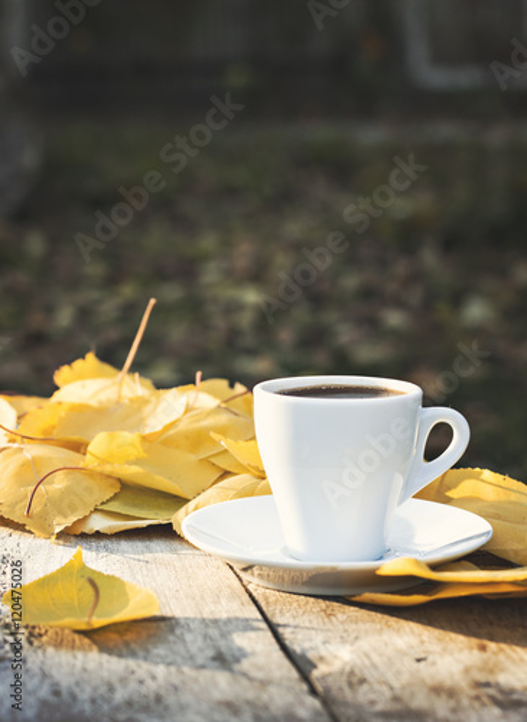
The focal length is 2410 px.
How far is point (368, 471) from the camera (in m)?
0.977
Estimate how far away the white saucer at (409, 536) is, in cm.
98.6
